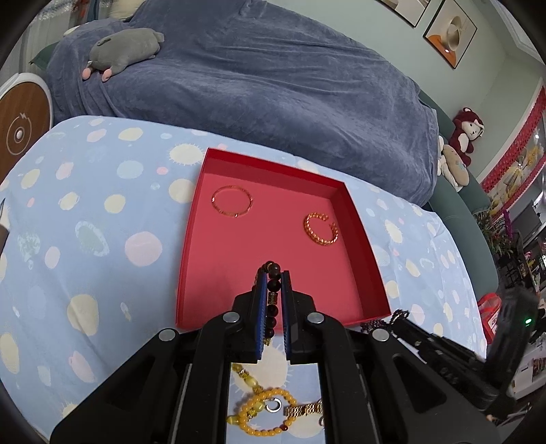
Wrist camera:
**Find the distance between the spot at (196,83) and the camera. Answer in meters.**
0.660 m.

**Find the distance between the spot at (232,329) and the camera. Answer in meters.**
0.068 m.

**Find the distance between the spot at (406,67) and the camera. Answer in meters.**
1.106 m.

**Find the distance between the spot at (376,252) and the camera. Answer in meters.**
0.352 m.

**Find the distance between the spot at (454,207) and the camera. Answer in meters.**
0.990 m.

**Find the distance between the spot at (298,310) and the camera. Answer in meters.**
0.082 m.

